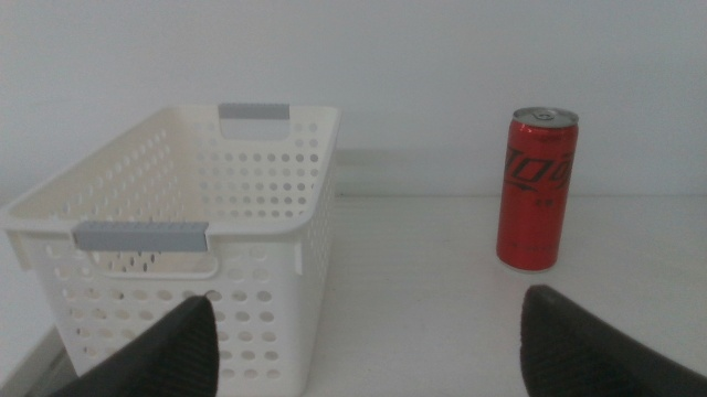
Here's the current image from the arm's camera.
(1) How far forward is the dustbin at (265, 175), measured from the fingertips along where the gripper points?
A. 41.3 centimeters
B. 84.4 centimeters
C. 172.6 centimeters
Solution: A. 41.3 centimeters
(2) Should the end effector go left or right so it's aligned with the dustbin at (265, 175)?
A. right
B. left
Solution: B. left
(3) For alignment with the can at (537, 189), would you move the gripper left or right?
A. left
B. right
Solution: B. right
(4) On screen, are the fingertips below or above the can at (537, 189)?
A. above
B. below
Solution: B. below
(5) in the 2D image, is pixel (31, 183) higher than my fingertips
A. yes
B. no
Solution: A. yes
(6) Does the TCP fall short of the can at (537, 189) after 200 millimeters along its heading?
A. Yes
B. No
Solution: A. Yes
